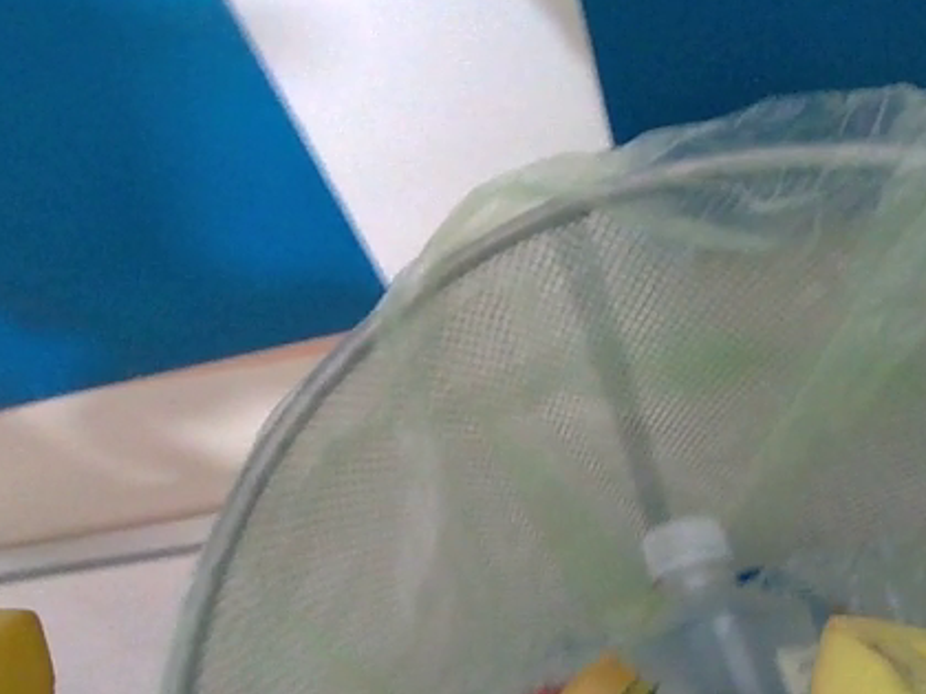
Prompt: Which way must you shift to be aligned with the white cap at pixel column 684, row 543: left or right?
Response: right

Prompt: From the fingertips, how far forward (along the gripper axis) is the white cap at pixel column 684, row 543, in centimetres?
Response: roughly 18.2 centimeters

